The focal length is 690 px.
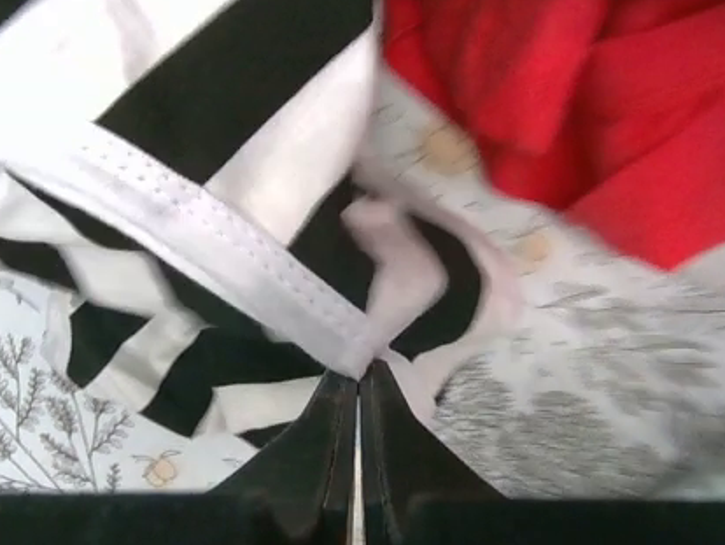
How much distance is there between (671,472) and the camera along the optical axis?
0.252 m

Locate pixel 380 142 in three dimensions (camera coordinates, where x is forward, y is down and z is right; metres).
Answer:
(0.238, -0.045, 0.006)

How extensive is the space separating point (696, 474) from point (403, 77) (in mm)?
178

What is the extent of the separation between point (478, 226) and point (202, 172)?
0.453 feet

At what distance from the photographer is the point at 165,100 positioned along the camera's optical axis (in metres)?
0.118

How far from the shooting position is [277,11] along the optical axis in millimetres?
125

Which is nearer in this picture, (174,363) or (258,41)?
(258,41)

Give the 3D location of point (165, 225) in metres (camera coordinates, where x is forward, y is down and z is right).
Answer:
(0.118, -0.008, -0.034)

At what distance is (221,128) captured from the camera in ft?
0.403

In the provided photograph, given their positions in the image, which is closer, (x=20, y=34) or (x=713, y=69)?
(x=20, y=34)

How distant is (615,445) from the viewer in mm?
252

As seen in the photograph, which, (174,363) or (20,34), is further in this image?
(174,363)

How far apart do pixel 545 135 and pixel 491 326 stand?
8.2 cm

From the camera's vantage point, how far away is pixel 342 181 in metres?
0.138

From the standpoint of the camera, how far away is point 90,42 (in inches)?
4.49

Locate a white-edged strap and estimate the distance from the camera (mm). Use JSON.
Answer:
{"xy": [226, 235], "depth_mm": 120}

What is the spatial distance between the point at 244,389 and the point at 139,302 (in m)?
0.067

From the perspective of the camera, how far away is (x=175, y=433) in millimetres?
240
